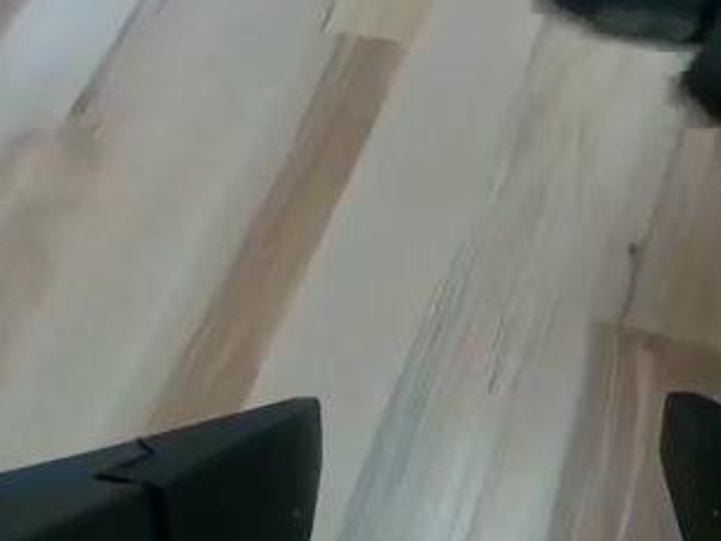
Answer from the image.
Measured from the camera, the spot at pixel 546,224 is 23.0 cm away.
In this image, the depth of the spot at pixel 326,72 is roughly 28.6 cm.
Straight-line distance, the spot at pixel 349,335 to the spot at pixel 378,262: 2.5 cm.
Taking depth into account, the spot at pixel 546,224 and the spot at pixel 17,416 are 18.4 cm apart.
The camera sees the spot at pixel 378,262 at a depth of 24.3 cm.
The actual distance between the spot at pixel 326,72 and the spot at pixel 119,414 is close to 13.9 cm.
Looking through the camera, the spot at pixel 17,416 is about 26.2 cm away.
